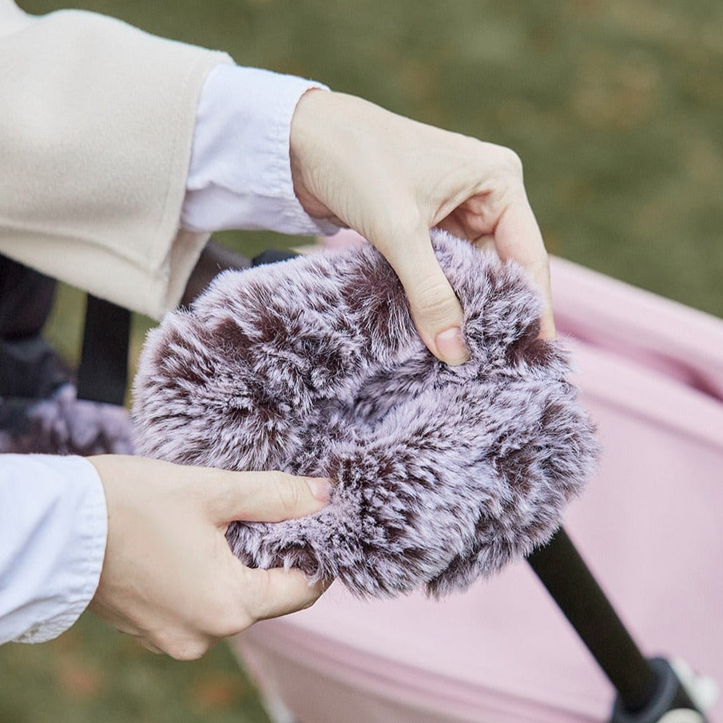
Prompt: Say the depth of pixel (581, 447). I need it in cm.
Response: 65.2 centimetres.

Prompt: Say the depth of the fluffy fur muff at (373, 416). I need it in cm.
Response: 67.5 centimetres.

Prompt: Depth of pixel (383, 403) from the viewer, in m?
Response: 0.672 metres.

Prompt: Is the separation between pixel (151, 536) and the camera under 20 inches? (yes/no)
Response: No.

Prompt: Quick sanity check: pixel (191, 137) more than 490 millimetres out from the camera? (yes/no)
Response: Yes.

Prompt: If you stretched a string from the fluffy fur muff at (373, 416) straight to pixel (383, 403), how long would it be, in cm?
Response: 0.9 centimetres.

